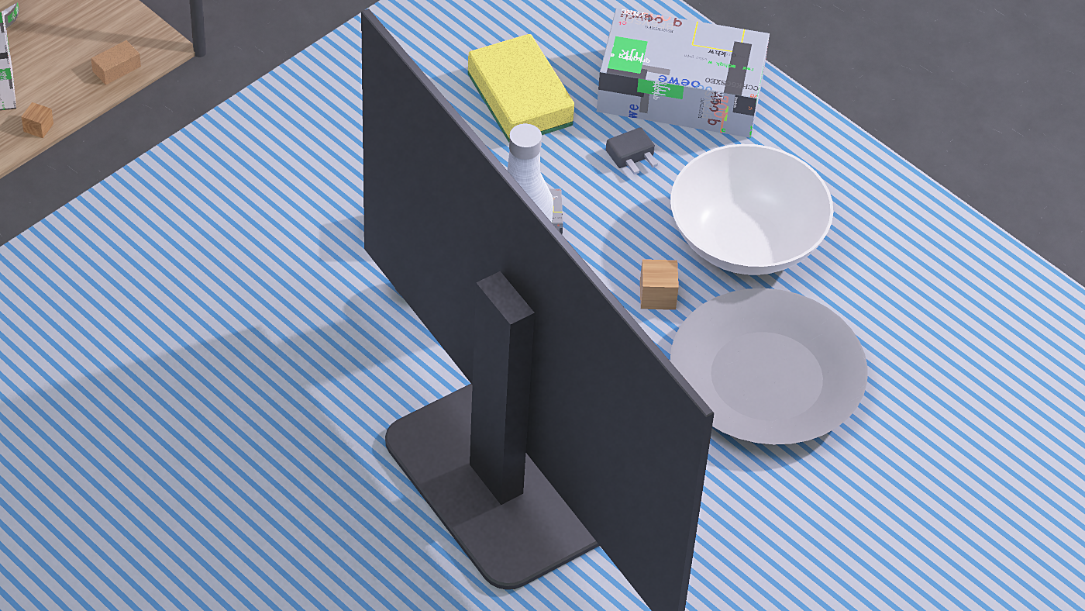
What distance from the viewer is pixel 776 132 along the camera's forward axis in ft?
9.57

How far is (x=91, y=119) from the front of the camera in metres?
3.94

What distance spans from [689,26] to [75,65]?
53.70 inches

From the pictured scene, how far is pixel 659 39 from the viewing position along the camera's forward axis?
9.545 ft

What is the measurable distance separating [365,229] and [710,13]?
1.57 m

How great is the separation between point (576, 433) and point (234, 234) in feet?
1.76

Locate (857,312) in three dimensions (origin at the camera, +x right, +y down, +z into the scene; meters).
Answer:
(0.316, 0.007, 2.765)

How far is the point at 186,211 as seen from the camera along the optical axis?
9.228ft

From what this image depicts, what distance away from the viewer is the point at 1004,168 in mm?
3959

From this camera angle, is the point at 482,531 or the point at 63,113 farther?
the point at 63,113

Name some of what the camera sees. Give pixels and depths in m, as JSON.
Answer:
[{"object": "plate", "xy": [771, 365], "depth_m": 2.712}, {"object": "plug", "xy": [631, 150], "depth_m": 2.866}]

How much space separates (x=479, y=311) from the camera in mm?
2427

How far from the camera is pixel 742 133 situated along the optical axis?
9.536 ft

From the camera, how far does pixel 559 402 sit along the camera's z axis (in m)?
2.43

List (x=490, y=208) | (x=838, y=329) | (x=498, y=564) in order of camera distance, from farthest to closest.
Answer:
(x=838, y=329)
(x=498, y=564)
(x=490, y=208)

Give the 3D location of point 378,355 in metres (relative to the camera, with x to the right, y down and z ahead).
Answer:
(-0.161, 0.049, 2.705)

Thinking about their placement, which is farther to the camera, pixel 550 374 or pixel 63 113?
pixel 63 113

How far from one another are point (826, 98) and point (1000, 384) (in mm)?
1371
